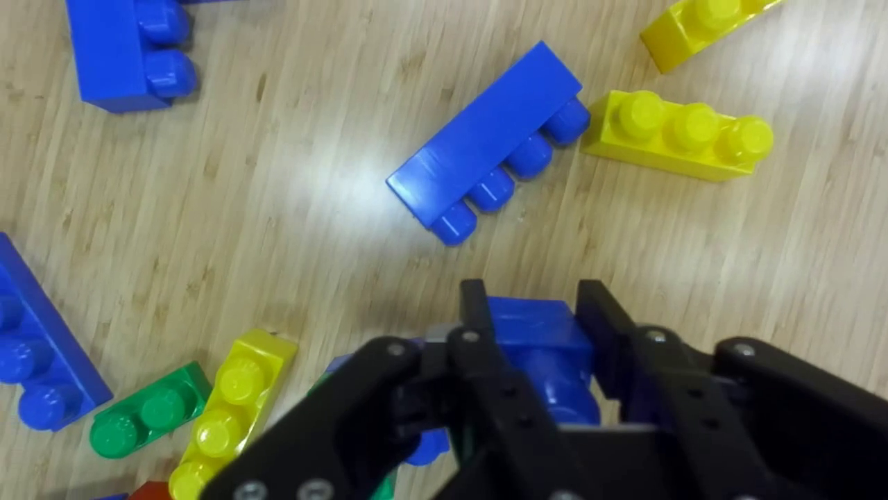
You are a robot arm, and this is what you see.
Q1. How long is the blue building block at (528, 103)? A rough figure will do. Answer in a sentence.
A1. The maximum extent of the blue building block at (528, 103) is roughly 13 centimeters.

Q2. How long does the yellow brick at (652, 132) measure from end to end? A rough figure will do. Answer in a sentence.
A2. Along its longest axis, the yellow brick at (652, 132) measures 10 centimeters.

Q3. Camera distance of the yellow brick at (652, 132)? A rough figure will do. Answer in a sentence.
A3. Looking through the camera, the yellow brick at (652, 132) is about 28 centimeters away.

